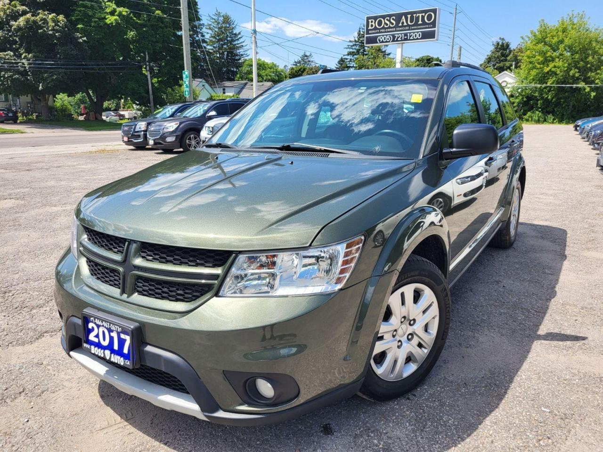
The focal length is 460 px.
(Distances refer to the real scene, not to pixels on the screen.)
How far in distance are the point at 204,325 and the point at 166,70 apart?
4799 cm

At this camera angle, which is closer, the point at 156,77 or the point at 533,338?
the point at 533,338

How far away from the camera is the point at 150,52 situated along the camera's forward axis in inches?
1655

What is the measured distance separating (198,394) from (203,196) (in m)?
0.90

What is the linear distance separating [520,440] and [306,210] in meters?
1.45

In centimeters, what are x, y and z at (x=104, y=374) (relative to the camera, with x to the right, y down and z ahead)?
(-87, 65, 201)

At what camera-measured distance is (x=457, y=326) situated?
3.22 meters

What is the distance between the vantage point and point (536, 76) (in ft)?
150

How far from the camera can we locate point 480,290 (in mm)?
3861

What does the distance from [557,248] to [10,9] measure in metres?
46.0

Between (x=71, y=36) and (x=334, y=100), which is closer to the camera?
(x=334, y=100)

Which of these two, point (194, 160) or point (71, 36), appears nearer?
point (194, 160)

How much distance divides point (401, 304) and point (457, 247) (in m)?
0.95

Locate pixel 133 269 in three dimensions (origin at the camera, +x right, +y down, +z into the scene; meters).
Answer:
(-0.71, 0.18, 1.93)

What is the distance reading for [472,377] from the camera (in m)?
2.59

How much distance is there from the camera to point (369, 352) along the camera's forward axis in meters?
1.97

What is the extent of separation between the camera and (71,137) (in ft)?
78.5

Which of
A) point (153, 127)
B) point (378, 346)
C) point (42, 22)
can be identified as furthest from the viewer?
point (42, 22)

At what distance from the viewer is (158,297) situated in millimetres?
1885

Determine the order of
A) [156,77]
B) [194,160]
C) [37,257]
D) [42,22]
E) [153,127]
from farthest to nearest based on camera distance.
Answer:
[156,77], [42,22], [153,127], [37,257], [194,160]

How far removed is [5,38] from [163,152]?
33.9 metres

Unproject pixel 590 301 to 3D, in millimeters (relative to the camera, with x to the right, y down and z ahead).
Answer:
(2314, 606, 3668)

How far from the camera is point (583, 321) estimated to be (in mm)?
3326
